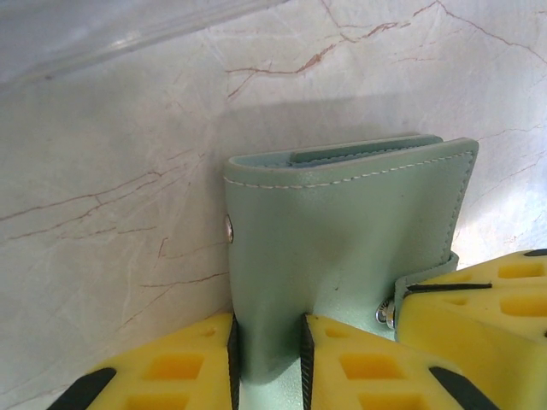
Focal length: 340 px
estimated depth of the card holder seen at column 342, row 231: 8.1 cm
the surface at column 61, row 271 distance from viewpoint: 6.8 cm
depth of the surface at column 146, row 232: 7.4 cm
